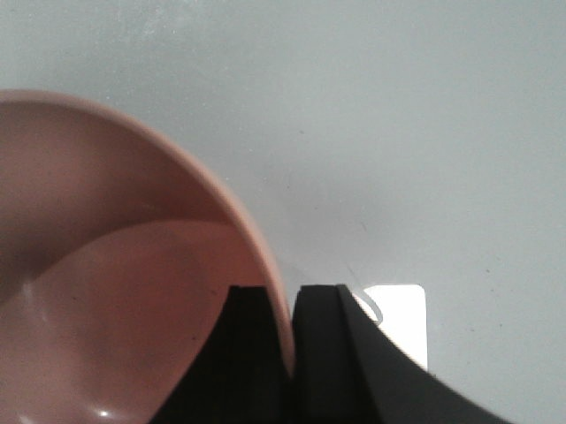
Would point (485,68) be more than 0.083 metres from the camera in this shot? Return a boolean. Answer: true
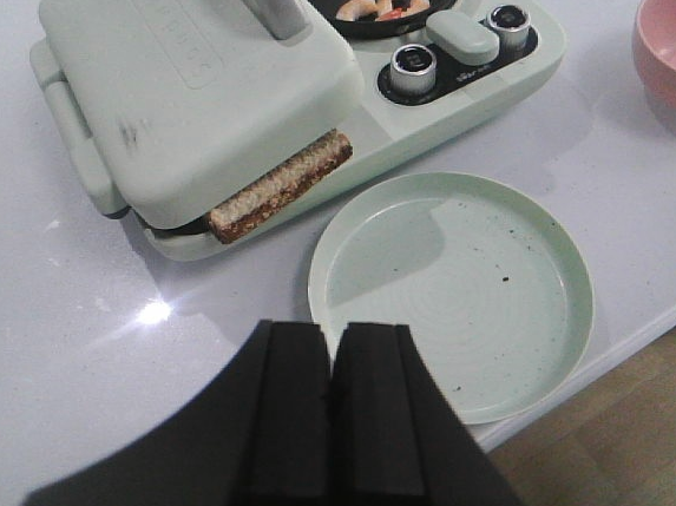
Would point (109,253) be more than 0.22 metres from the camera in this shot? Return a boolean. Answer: true
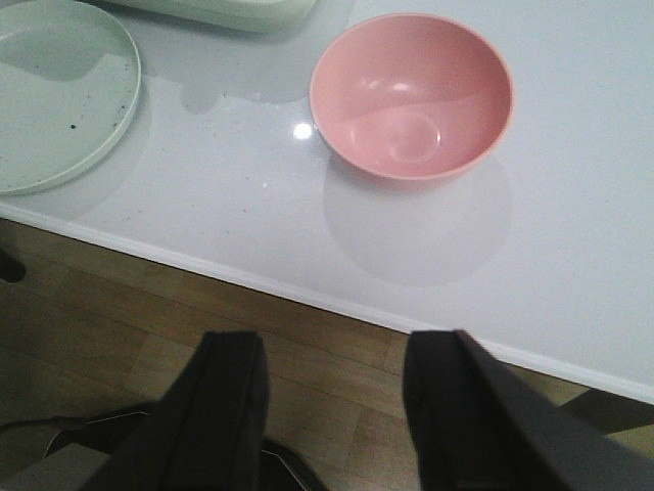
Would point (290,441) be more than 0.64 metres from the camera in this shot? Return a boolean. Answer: true
